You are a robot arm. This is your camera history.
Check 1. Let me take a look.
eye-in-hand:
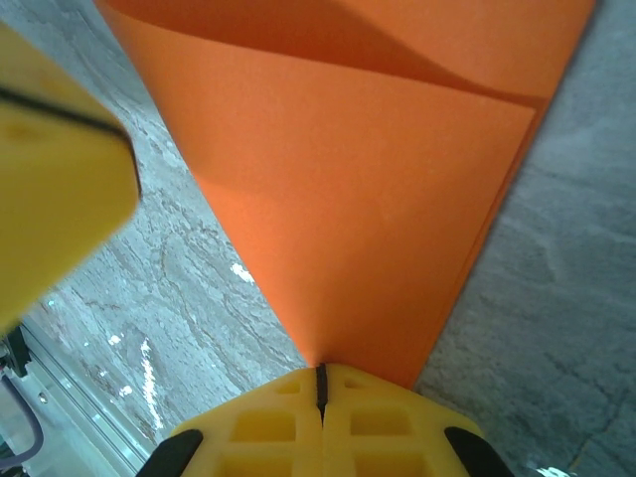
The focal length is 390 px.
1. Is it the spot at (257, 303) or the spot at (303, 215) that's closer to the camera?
the spot at (303, 215)
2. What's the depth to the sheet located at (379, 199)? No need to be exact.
7cm
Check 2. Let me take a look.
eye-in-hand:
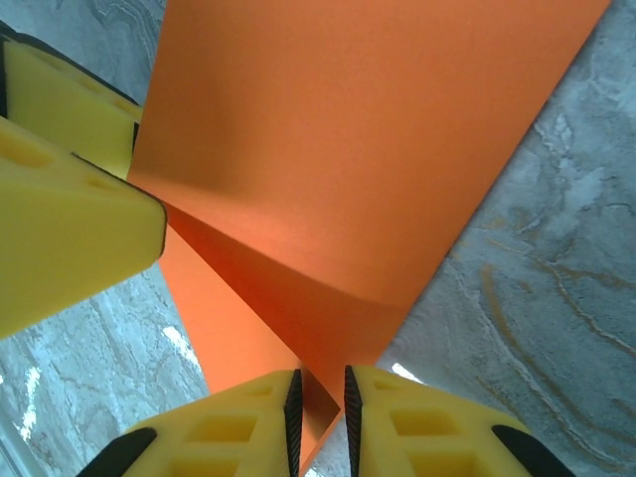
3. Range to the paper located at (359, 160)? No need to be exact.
10cm
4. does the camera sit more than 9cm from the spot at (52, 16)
yes
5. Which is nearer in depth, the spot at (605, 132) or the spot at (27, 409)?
the spot at (605, 132)
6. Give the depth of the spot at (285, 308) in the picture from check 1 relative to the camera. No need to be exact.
9cm
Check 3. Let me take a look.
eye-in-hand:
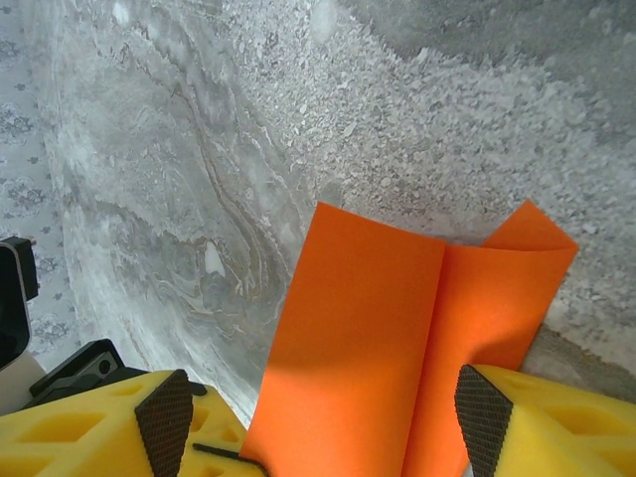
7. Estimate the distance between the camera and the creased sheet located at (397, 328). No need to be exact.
9cm
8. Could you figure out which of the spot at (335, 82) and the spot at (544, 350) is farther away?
the spot at (335, 82)
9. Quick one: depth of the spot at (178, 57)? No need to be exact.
20cm
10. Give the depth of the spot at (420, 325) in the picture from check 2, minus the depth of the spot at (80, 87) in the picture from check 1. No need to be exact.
4cm
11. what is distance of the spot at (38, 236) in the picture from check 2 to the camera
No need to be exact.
7cm
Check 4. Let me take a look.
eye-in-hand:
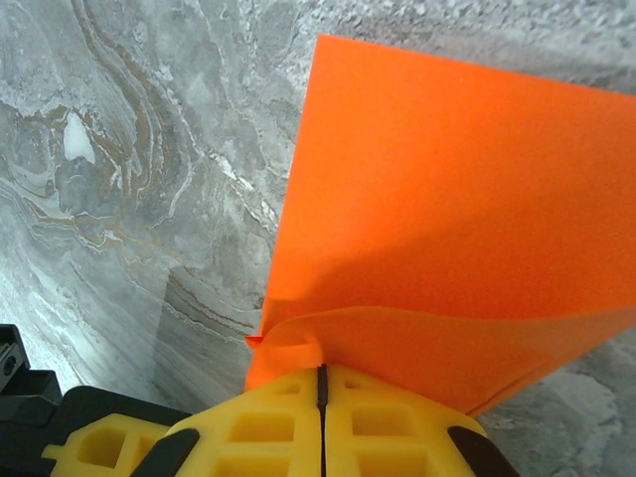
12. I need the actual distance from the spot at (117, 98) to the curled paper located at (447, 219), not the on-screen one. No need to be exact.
11cm
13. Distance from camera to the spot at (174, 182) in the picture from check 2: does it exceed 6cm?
yes
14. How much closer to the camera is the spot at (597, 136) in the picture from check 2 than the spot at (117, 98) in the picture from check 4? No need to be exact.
4cm
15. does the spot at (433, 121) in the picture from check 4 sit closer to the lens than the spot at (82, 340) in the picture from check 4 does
yes
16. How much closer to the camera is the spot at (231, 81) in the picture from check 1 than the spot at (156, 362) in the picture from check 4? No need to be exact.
6cm
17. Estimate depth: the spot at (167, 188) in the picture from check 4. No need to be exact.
12cm
